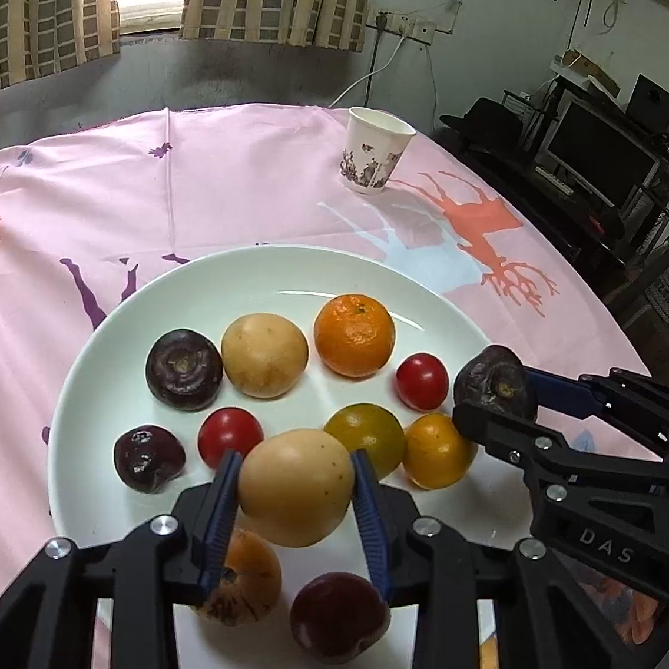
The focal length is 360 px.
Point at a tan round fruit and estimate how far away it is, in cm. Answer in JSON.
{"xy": [297, 487], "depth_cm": 9.5}
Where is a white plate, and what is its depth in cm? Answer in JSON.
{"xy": [235, 275], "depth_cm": 21.8}
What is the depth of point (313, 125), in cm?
44.0
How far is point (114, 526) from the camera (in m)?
0.14
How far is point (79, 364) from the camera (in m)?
0.16
